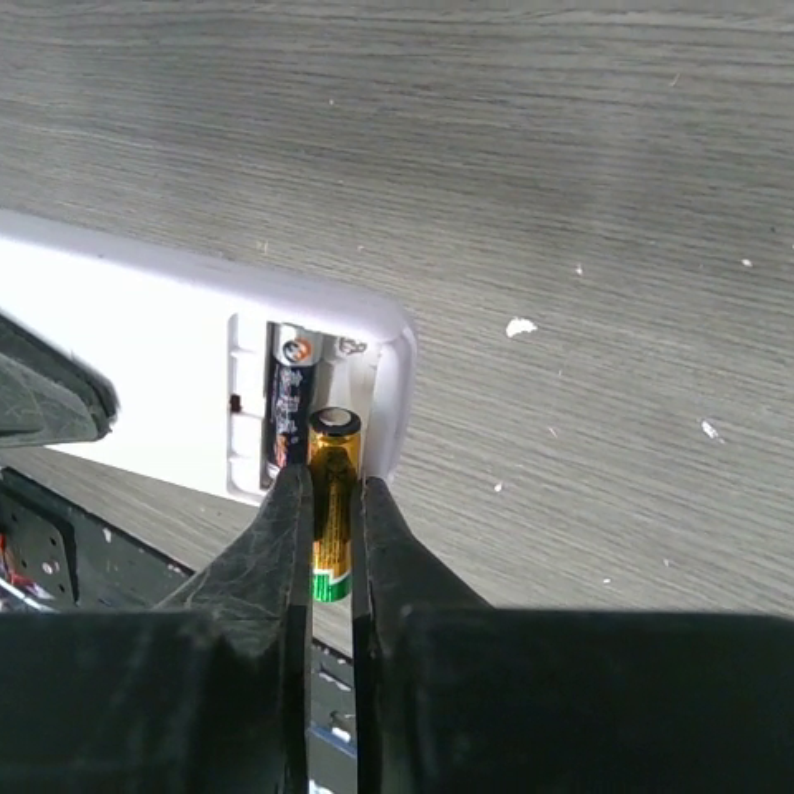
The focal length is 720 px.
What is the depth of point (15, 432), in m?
0.153
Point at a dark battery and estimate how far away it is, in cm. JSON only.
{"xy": [296, 346], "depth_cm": 13.5}
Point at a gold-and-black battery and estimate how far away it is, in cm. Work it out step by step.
Location: (334, 425)
Edge pixels: (335, 407), (335, 601)
Span in pixels = 601 − 407 = 194 px
Actual span ≈ 3.8 cm
Distance from the camera = focal length × actual span ÷ span in pixels = 720 × 3.8 ÷ 194 = 14.1 cm
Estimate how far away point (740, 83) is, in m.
0.175
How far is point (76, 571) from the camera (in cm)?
46.6
